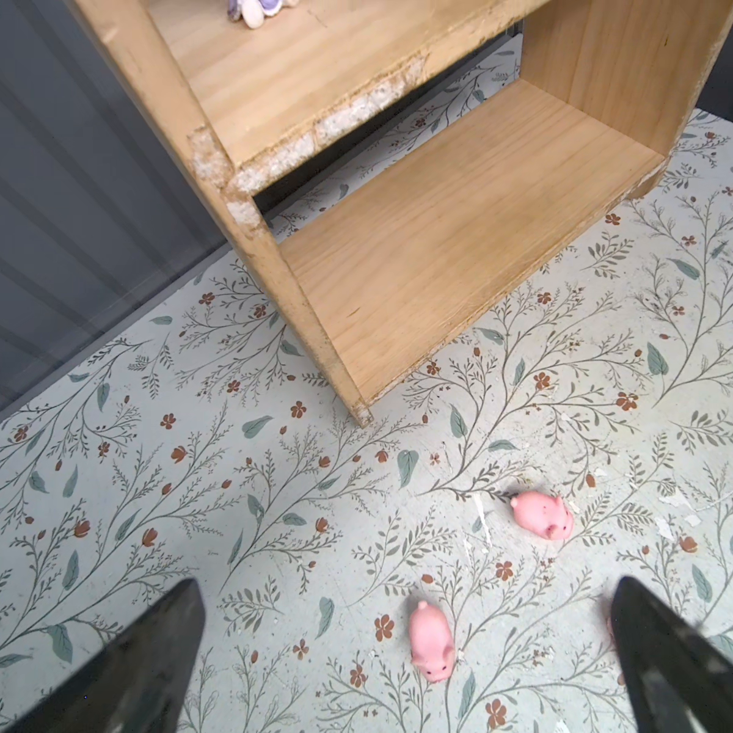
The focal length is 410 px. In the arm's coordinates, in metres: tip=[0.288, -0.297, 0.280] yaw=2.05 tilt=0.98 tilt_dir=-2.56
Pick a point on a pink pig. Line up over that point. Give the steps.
Pink pig: at (432, 642)
Where the gripper would land: (456, 610)
Error right in the image: about -0.018 m
Error up in the image: about -0.019 m
Image right, in the arm's axes = (cos(yaw), sin(yaw)) = (cos(2.05), sin(2.05)) = (-0.461, 0.887)
Image up, in the arm's axes = (-sin(yaw), cos(yaw)) = (-0.887, -0.461)
Move = error right * image right + error up * image up = -0.018 * (-0.461, 0.887) + (-0.019) * (-0.887, -0.461) = (0.025, -0.007) m
Goal = tip + move = (0.288, -0.297) + (0.025, -0.007) = (0.313, -0.304) m
Distance to move = sqrt(0.025^2 + (-0.007)^2) = 0.026 m
Lined up to begin with (within 0.02 m)? 0.026 >= 0.02, so no
